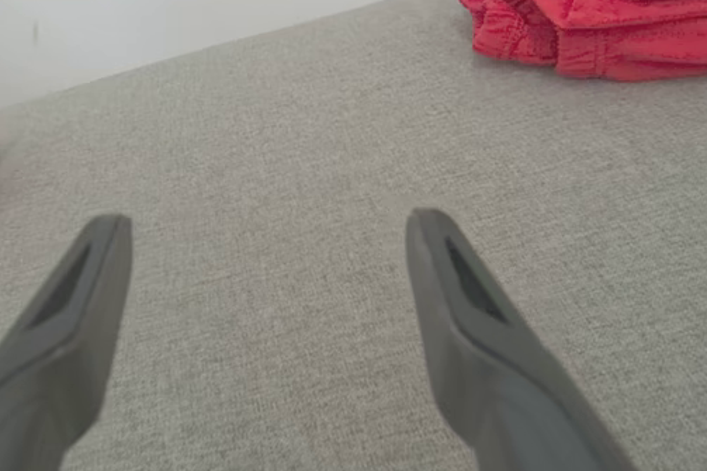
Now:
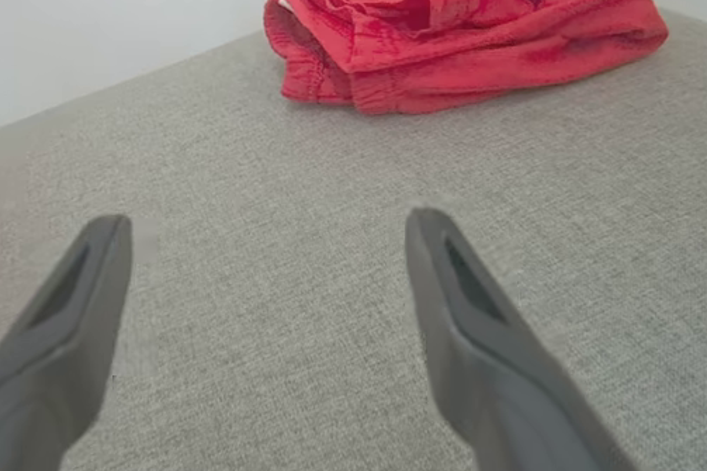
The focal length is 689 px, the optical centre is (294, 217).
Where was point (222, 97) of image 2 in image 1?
[401, 48]
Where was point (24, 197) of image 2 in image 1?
[202, 126]
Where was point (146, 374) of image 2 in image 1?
[347, 307]
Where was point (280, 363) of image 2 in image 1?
hidden
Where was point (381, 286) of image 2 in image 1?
[599, 249]
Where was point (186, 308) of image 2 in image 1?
[384, 248]
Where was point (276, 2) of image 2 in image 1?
out of view
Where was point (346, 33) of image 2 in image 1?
out of view
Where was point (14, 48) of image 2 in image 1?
out of view
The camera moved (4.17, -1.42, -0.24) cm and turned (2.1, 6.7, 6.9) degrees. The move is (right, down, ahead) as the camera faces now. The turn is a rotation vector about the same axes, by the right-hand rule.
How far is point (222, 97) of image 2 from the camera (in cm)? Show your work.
Same point in image 1: (401, 48)
Lens distortion: small
With the camera's turn undone = (401, 48) rotated by (-2.1, -6.7, -6.9) degrees = (300, 69)
Parallax in x = 300 - 222 = 78 px
Pixels from centre = 300 - 294 = 6 px
Depth = (focal length * move right - pixels from centre * move ahead) / parallax = (689 * 4.17 - 6 * (-0.24)) / 78 = (2873.13 - (-1.44)) / 78 = 2874.57 / 78 = 36.9 cm
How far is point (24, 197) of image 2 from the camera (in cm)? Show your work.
Same point in image 1: (202, 126)
Lens distortion: small
With the camera's turn undone = (202, 126) rotated by (-2.1, -6.7, -6.9) degrees = (110, 167)
Parallax in x = 110 - 24 = 86 px
Pixels from centre = 110 - 294 = -184 px
Depth = (focal length * move right - pixels from centre * move ahead) / parallax = (689 * 4.17 - (-184) * (-0.24)) / 86 = (2873.13 - 44.16) / 86 = 2828.97 / 86 = 32.9 cm
